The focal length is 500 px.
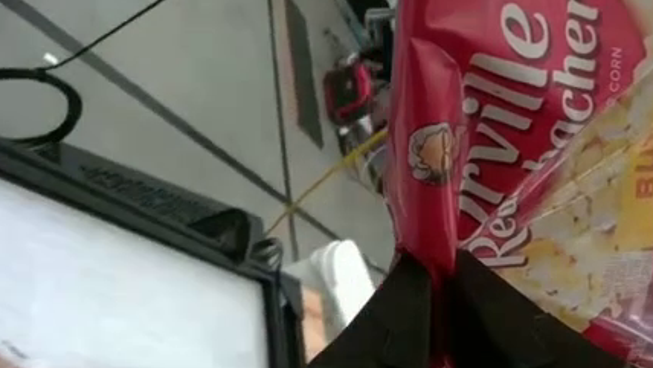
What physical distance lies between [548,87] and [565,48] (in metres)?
0.010

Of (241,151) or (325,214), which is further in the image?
(325,214)

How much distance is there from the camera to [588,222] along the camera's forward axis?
4.52 inches

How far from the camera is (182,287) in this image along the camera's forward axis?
52.7 centimetres

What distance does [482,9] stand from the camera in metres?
0.098

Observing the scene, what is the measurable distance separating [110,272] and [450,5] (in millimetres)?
426

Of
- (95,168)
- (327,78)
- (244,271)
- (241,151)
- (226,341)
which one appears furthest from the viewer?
(327,78)

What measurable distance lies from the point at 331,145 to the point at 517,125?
355.3 centimetres

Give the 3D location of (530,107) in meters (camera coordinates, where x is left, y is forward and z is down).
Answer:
(-0.045, 0.104, -0.017)

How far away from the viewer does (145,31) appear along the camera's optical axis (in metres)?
2.094

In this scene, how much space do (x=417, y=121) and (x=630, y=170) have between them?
6.2cm

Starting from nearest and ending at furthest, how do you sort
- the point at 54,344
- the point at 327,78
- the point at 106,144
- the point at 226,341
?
the point at 54,344 → the point at 226,341 → the point at 106,144 → the point at 327,78

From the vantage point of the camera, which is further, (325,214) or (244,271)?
(325,214)

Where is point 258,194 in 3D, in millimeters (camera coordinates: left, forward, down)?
(323, 2475, 53)

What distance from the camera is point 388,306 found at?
7.6cm

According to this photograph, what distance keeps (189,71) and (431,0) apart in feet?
7.651

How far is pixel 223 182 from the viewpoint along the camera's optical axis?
7.292 feet

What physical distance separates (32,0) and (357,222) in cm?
246.1

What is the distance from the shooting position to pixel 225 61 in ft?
8.602

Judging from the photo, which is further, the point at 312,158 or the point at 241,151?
the point at 312,158

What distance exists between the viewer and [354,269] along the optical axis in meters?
1.635

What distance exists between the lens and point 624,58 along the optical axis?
108 mm

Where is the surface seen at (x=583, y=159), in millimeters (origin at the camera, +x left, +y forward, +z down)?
(-61, 111, -6)
